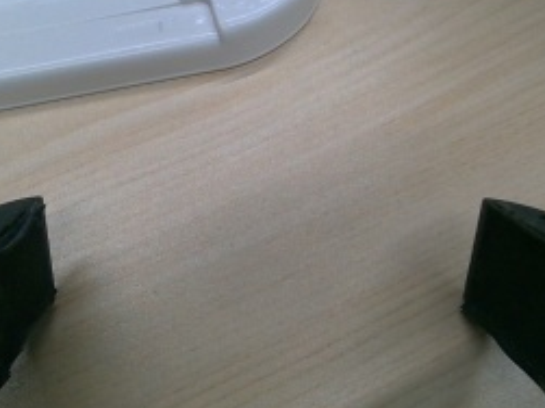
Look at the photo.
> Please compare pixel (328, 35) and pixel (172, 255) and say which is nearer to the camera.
pixel (172, 255)
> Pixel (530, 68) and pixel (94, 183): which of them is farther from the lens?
pixel (530, 68)
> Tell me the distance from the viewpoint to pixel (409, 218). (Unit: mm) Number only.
114
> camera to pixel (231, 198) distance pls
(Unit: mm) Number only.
111
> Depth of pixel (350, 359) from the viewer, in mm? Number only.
99
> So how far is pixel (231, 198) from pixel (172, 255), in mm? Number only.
19
